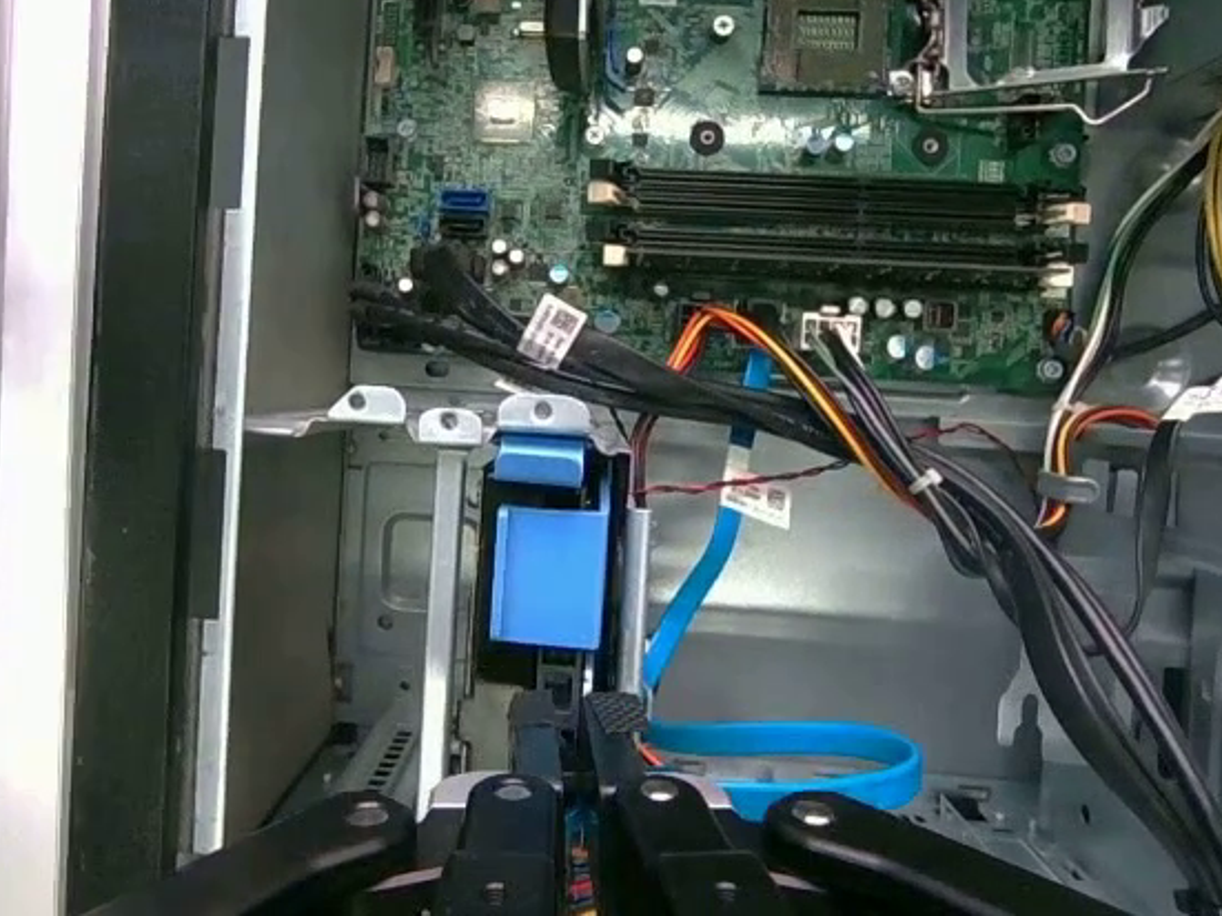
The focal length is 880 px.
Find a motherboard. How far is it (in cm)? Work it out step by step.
Position in the image: (679, 83)
Edge pixels: (372, 65), (1086, 125)
Span in the image = sqrt((1086 - 372)^2 + (125 - 65)^2) = 717 px
Real span: about 24.3 cm
Depth = focal length * real span / span in the image = 880 * 24.3 / 717 = 29.8 cm
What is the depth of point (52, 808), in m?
0.347
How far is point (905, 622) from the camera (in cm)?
31.5
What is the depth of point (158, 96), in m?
0.156
